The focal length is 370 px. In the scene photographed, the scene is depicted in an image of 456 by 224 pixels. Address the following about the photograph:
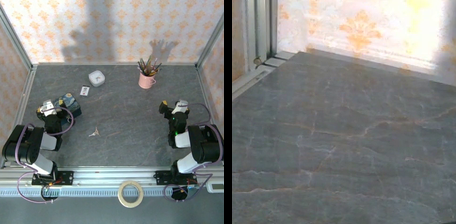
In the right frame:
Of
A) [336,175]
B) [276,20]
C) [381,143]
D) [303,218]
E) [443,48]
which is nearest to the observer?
[303,218]

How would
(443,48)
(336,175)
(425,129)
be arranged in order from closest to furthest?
(336,175) → (425,129) → (443,48)

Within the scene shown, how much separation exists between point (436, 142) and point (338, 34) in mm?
241

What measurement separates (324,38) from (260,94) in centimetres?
17.0

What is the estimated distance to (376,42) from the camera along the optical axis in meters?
0.516

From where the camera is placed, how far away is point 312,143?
1.106ft

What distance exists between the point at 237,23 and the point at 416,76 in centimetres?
25.4

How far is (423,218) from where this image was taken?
26.8cm

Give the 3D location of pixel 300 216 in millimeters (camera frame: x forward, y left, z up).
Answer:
(258, 31, -74)

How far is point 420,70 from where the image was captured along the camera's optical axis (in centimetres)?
50.6

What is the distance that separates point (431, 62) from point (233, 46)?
272mm

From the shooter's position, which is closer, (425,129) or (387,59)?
(425,129)

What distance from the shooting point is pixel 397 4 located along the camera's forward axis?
484mm

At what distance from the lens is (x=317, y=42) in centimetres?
54.6

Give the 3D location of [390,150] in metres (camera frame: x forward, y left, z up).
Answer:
(0.338, -0.042, -0.036)

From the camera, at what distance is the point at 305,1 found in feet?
1.722

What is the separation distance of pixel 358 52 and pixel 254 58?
156 mm

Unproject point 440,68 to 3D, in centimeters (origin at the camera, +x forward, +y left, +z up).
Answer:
(50.0, -12.9, 5.8)

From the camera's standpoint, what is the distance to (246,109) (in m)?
0.379

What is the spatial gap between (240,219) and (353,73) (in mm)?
272

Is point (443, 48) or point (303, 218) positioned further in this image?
point (443, 48)

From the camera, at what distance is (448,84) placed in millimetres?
499

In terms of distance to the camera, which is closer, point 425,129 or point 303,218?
point 303,218
